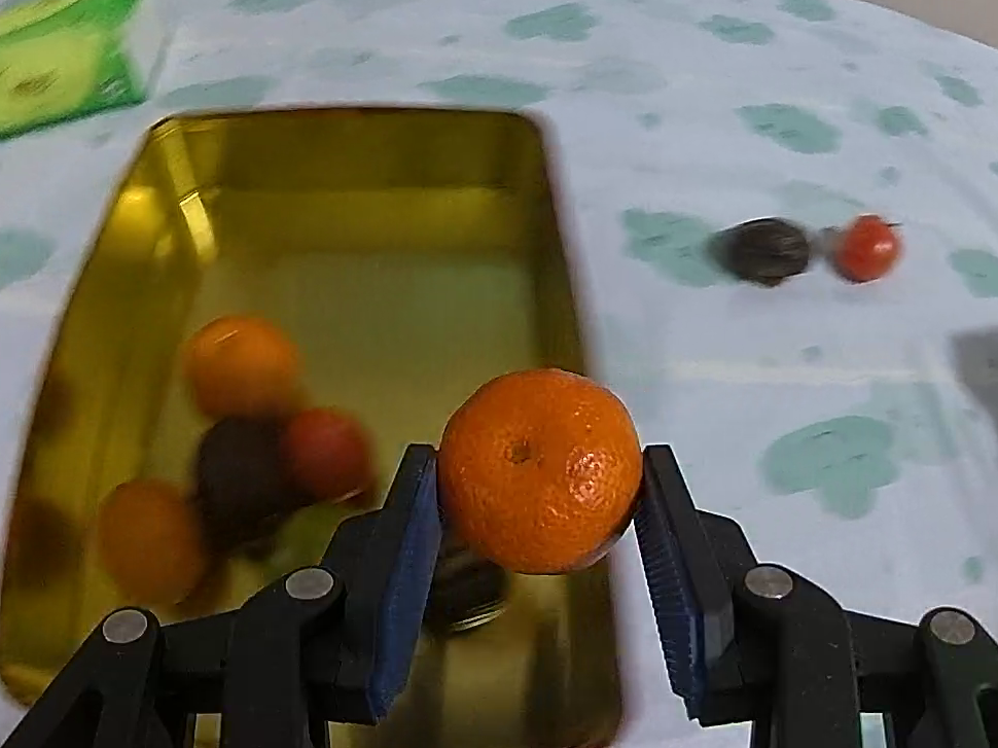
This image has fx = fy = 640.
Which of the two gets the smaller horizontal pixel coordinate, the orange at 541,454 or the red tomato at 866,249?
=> The orange.
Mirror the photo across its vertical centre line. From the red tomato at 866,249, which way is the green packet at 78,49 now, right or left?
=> Right.
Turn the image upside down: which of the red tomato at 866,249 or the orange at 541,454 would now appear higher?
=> The orange.
